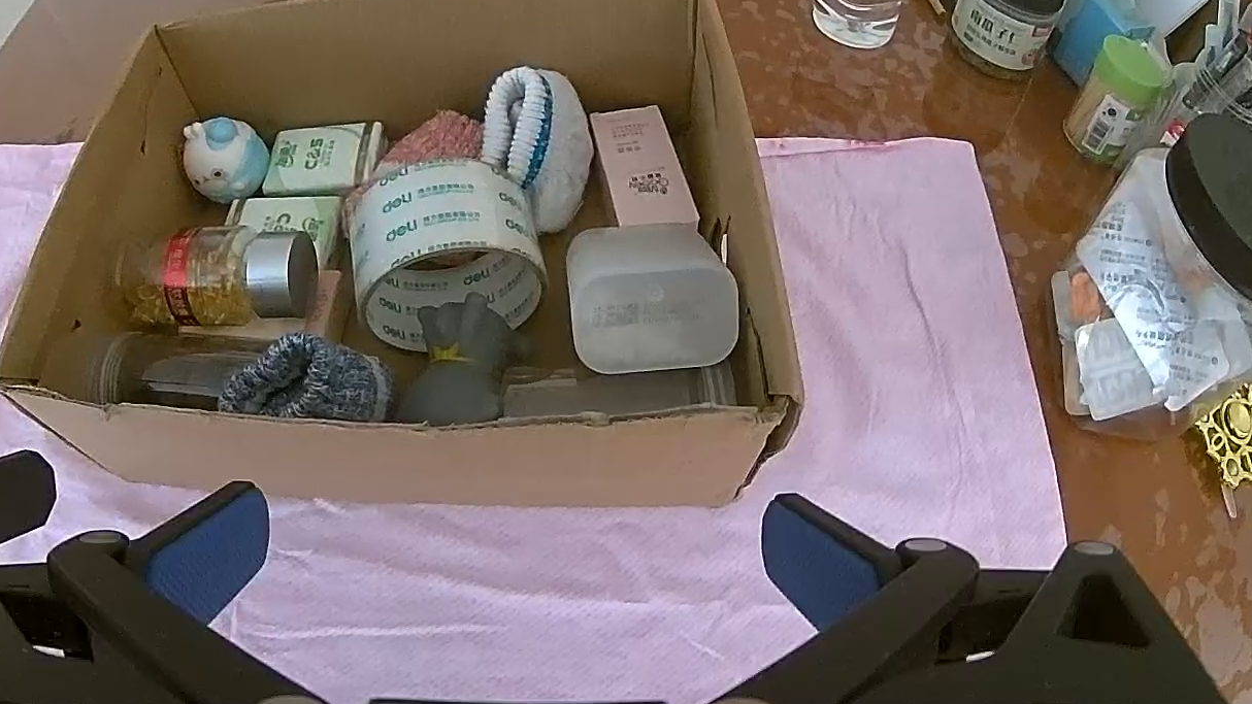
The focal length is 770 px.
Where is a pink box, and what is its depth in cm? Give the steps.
Pixel: (643, 167)
Opposite edges: (606, 183), (679, 162)
Span in pixels = √((679 − 606)² + (183 − 162)²) = 76 px
True span ≈ 3.8 cm
Distance from the camera = focal length × true span ÷ span in pixels = 770 × 3.8 ÷ 76 = 38.5 cm
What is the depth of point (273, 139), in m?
0.420
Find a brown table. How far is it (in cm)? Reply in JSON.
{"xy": [854, 95], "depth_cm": 43.3}
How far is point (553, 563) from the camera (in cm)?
30.2
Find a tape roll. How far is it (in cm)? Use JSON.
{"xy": [441, 239], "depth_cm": 28.7}
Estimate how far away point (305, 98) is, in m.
0.392
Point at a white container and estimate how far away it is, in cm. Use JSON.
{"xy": [653, 301], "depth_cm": 27.5}
